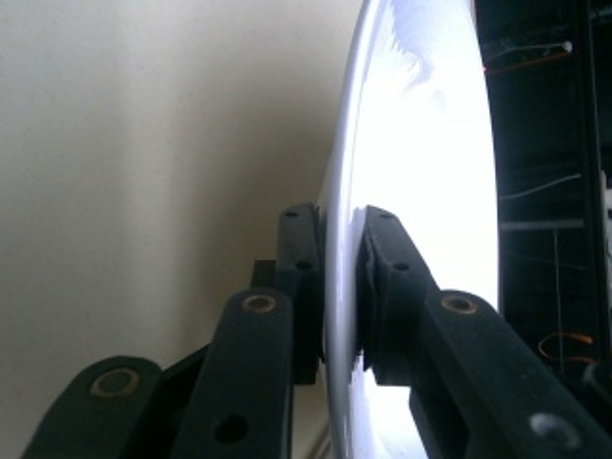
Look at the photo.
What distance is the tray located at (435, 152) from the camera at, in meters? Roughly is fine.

0.20

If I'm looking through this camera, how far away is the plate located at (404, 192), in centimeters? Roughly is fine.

19

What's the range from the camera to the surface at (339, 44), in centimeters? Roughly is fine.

22

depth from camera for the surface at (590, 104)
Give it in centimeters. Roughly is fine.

101

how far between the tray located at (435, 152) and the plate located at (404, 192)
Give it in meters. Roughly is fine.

0.03

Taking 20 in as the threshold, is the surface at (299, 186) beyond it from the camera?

no

